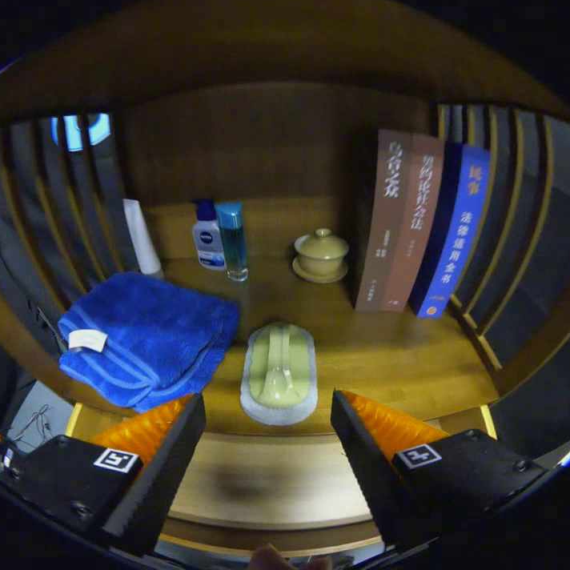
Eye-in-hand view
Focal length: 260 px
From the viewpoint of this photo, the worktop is 27.8 centimetres away.
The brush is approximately 7.0 centimetres in width.
